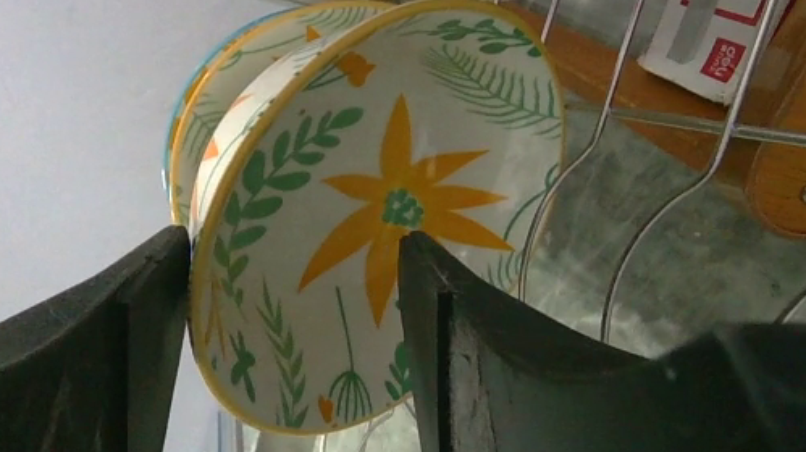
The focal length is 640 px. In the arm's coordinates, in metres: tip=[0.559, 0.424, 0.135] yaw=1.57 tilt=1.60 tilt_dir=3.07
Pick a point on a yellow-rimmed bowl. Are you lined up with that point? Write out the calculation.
Yellow-rimmed bowl: pixel (414, 120)
Going straight down, the gripper lands at: (307, 234)
Offset right in the picture ≈ 0.019 m
Offset up in the picture ≈ 0.029 m
Picture right, in the arm's axes = (cos(yaw), sin(yaw)) = (cos(1.57), sin(1.57)) = (0.001, 1.000)
Picture up, in the arm's axes = (-sin(yaw), cos(yaw)) = (-1.000, 0.001)
Move = offset right * picture right + offset up * picture up = 0.019 * (0.001, 1.000) + 0.029 * (-1.000, 0.001) = (-0.029, 0.019) m
New position = tip + move = (0.559, 0.424) + (-0.029, 0.019) = (0.530, 0.443) m
Length of the move = sqrt((-0.029)^2 + 0.019^2) = 0.035 m
Lined up (within 0.02 m)? 0.035 >= 0.02, so no
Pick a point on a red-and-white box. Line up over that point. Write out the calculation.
Red-and-white box: pixel (701, 42)
Going straight down, the gripper lands at: (307, 234)
Offset right in the picture ≈ 0.055 m
Offset up in the picture ≈ 0.048 m
Picture right, in the arm's axes = (cos(yaw), sin(yaw)) = (cos(1.57), sin(1.57)) = (0.001, 1.000)
Picture up, in the arm's axes = (-sin(yaw), cos(yaw)) = (-1.000, 0.001)
Move = offset right * picture right + offset up * picture up = 0.055 * (0.001, 1.000) + 0.048 * (-1.000, 0.001) = (-0.048, 0.055) m
New position = tip + move = (0.559, 0.424) + (-0.048, 0.055) = (0.511, 0.479) m
Length of the move = sqrt((-0.048)^2 + 0.055^2) = 0.073 m
Lined up before the move (within 0.02 m)? 0.073 >= 0.02, so no
